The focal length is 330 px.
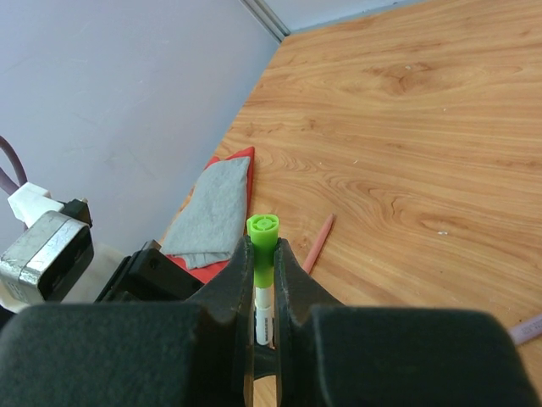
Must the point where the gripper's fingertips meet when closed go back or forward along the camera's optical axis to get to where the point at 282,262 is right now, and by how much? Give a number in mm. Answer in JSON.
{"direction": "back", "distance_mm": 38}

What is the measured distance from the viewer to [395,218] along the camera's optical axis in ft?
1.237

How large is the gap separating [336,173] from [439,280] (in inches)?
8.34

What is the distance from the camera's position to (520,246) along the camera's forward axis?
0.280m

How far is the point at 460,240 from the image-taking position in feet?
1.040

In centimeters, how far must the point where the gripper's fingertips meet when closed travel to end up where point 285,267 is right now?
4.5

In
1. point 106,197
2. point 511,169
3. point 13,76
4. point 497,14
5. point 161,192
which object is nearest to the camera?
point 511,169

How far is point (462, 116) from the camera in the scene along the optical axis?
378mm

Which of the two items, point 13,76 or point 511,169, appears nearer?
point 511,169

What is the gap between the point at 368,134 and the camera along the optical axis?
1.538ft

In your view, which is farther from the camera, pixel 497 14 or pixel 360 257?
pixel 497 14

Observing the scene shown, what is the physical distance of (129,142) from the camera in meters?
0.738

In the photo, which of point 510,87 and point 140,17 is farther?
point 140,17

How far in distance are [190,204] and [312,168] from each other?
0.852ft

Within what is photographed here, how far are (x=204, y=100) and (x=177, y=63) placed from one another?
103 millimetres

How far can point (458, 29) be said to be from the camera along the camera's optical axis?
0.445m

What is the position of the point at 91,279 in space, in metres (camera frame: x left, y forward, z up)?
(0.113, 0.208, -0.050)

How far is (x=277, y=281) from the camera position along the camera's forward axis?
9.7 centimetres

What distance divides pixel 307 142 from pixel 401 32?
0.750ft

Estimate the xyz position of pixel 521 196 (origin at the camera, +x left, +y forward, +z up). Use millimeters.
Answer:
(-231, 298, 5)

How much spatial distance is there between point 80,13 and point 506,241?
0.782 metres

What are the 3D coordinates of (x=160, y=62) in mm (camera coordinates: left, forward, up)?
(242, 732, 310)

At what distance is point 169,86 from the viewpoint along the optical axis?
755mm

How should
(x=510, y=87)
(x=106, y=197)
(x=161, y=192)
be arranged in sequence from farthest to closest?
(x=161, y=192), (x=106, y=197), (x=510, y=87)

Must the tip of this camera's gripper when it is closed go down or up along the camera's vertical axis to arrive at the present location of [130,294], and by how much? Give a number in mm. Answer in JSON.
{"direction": "down", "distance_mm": 37}

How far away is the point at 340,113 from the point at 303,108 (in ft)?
0.324

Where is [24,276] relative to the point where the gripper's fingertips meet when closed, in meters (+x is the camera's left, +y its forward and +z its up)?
(0.113, 0.010, -0.017)
